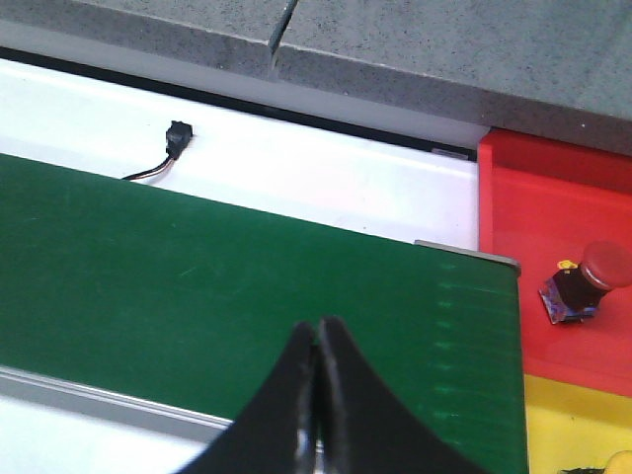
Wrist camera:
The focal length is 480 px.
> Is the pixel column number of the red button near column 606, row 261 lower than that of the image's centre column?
No
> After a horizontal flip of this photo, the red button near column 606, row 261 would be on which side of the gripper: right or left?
Left
